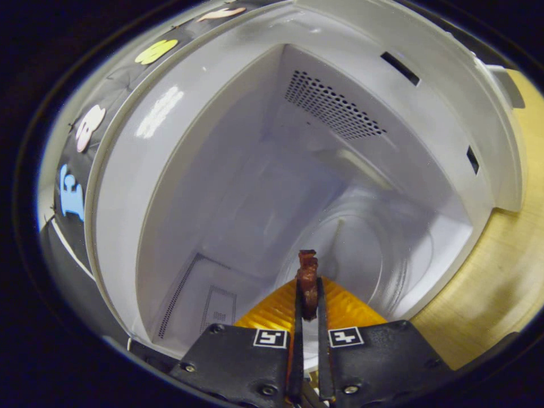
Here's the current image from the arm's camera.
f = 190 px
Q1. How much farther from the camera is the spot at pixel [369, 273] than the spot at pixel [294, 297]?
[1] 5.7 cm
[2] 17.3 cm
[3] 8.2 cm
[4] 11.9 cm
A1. 1

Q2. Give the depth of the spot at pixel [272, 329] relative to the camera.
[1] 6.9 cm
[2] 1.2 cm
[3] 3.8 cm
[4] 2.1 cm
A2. 1

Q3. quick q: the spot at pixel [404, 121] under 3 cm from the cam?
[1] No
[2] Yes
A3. 1

